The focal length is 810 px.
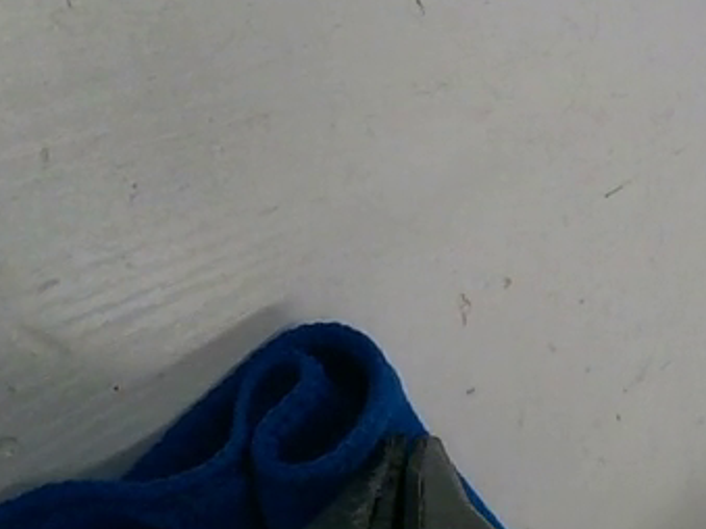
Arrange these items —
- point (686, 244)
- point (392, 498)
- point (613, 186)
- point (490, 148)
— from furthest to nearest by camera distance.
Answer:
point (686, 244) → point (613, 186) → point (490, 148) → point (392, 498)

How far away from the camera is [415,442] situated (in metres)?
0.139

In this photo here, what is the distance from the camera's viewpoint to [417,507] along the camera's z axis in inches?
4.08

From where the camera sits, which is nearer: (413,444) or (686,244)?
(413,444)

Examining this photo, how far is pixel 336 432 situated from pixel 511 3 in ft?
0.339

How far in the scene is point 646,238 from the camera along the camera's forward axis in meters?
0.226

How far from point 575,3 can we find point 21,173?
0.442 ft

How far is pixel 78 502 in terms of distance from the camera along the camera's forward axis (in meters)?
0.125

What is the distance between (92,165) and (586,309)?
0.439ft

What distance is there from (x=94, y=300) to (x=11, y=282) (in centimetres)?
1.2

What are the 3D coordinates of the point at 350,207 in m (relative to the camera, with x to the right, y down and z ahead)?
(0.000, -0.011, 0.160)

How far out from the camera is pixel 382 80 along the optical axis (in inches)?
6.37

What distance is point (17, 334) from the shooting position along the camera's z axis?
0.409 ft

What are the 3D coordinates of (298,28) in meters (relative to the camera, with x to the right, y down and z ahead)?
(-0.009, -0.042, 0.149)

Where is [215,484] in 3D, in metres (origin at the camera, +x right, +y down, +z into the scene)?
(-0.022, 0.035, 0.131)

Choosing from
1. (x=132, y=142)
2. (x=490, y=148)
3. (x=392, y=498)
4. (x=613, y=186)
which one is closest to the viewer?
(x=392, y=498)

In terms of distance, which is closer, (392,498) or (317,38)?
(392,498)

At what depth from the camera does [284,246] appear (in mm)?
152

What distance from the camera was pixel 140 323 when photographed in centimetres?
13.6

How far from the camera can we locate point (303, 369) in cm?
14.4

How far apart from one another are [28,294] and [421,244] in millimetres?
79

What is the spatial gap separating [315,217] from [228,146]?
2.2 centimetres
